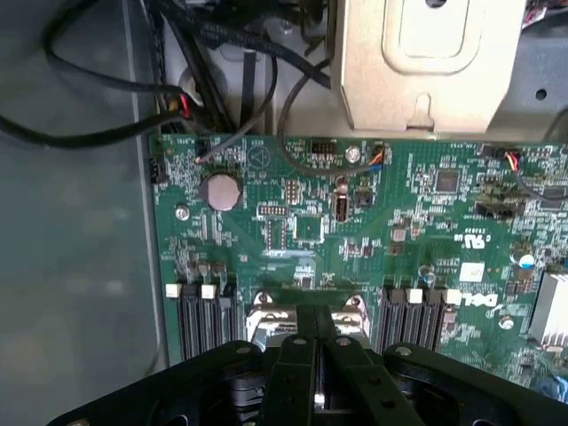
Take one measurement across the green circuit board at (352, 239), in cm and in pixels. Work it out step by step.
Real span ~ 22.6 cm
Opposite edges: (155, 207), (542, 271)
Span in the image = sqrt((542 - 155)**2 + (271 - 207)**2) = 392 px
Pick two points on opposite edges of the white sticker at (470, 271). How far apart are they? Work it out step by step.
Real span ~ 1.3 cm
Opposite edges: (460, 271), (482, 273)
Span in the image = sqrt((482 - 460)**2 + (273 - 271)**2) = 22 px
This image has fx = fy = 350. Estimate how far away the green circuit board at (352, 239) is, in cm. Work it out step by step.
Distance from the camera = focal length * real span / span in the image = 350 * 22.6 / 392 = 20.2 cm
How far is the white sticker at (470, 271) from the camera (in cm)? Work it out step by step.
Distance from the camera = focal length * real span / span in the image = 350 * 1.3 / 22 = 20.7 cm
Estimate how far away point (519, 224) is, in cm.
19.2
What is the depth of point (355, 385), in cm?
8.2
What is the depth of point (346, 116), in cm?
10.7
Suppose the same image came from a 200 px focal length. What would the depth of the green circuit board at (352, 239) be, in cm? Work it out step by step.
Distance from the camera = focal length * real span / span in the image = 200 * 22.6 / 392 = 11.5 cm
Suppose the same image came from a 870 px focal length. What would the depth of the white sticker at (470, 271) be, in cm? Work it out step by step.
Distance from the camera = focal length * real span / span in the image = 870 * 1.3 / 22 = 51.4 cm
